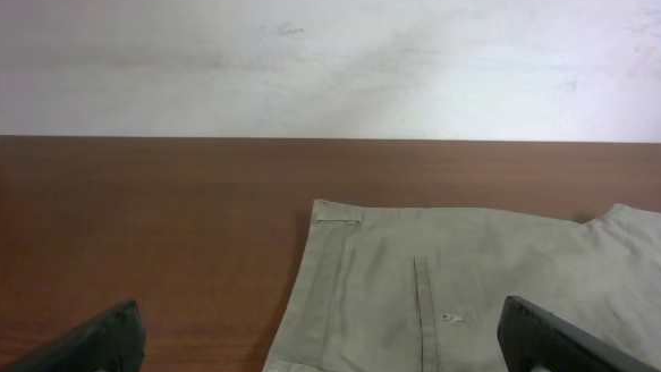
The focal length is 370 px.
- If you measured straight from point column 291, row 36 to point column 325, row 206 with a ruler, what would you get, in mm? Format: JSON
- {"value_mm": 293}
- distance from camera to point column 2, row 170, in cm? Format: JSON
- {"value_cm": 50.5}
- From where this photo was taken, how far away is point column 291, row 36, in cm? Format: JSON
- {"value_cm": 55.1}
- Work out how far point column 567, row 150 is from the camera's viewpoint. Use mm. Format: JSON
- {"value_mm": 621}
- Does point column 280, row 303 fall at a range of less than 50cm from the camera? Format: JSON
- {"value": true}
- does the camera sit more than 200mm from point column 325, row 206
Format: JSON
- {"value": true}
